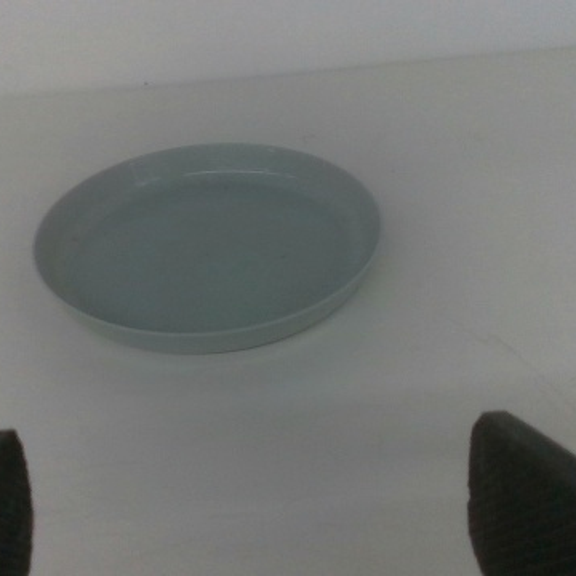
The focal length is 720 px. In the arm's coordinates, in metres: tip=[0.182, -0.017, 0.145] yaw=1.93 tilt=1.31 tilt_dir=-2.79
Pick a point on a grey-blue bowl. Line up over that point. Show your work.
Grey-blue bowl: at (208, 242)
Going straight down, the gripper lands: below the picture
Gap right in the picture ≈ -0.016 m
Gap up in the picture ≈ 0.268 m
Picture right, in the arm's axes = (cos(yaw), sin(yaw)) = (cos(1.93), sin(1.93)) = (-0.352, 0.936)
Picture up, in the arm's axes = (-sin(yaw), cos(yaw)) = (-0.936, -0.352)
Move = gap right × picture right + gap up × picture up = -0.016 × (-0.352, 0.936) + 0.268 × (-0.936, -0.352) = (-0.245, -0.109) m
Target = tip + move = (0.182, -0.017) + (-0.245, -0.109) = (-0.063, -0.126) m
Length of the move = √((-0.245)² + (-0.109)²) = 0.268 m
Lined up before moving (within 0.02 m)? 0.268 ≥ 0.02, so no
